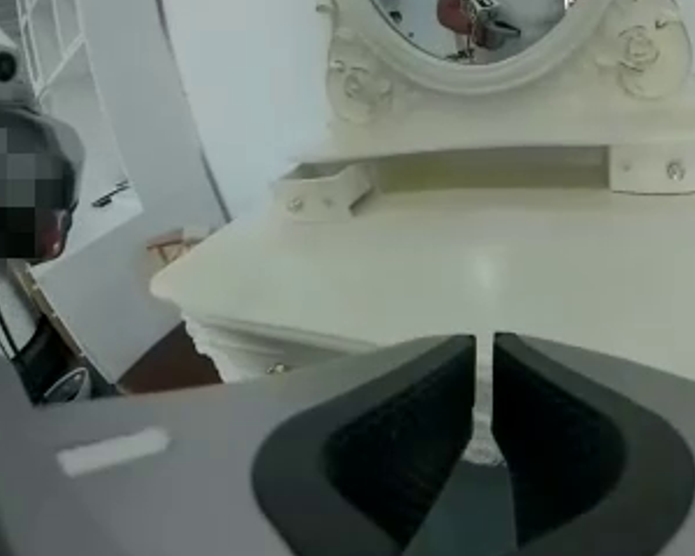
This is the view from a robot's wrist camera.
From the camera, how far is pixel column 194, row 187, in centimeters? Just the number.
117.7
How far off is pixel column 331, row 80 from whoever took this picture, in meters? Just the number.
0.641
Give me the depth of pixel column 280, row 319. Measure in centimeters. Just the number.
42.5
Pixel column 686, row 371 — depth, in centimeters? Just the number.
18.1
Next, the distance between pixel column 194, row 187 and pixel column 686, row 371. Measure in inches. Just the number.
50.8
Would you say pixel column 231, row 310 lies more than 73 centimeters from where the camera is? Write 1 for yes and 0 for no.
0
